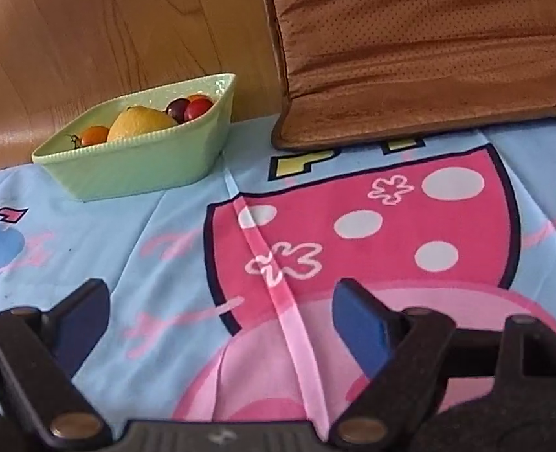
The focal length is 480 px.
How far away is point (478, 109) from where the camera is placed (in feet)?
1.14

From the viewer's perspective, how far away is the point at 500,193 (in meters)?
0.27

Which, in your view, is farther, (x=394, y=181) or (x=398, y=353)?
(x=394, y=181)

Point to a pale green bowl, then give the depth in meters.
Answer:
(140, 163), 0.366 meters

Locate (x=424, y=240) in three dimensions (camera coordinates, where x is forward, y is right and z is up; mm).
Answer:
(255, 80, -9)

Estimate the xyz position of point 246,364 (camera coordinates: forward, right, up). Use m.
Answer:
(0.212, -0.013, -0.063)

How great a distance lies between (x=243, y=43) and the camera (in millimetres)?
488

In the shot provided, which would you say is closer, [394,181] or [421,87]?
[394,181]

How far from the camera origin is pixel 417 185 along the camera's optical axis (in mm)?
302

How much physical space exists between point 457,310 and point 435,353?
0.462 feet

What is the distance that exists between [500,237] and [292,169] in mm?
172

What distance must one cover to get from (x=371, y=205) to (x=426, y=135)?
0.308 feet

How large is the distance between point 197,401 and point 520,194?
21.1cm

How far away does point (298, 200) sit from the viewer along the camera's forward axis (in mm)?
321

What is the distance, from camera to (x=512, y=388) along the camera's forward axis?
0.07 m

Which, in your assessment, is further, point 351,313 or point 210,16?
point 210,16

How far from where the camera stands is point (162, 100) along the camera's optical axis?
1.637 feet

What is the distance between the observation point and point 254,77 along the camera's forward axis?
508 mm
